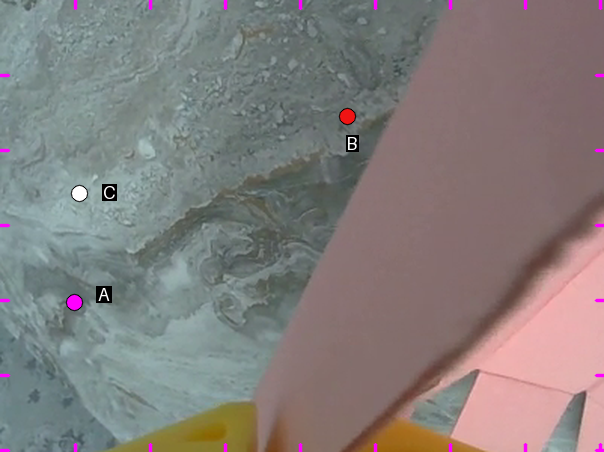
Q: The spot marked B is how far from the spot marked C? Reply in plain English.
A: 187 millimeters or so.
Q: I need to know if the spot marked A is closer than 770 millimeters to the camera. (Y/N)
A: Y.
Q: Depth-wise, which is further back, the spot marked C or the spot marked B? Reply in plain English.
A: The spot marked C sits farther back.
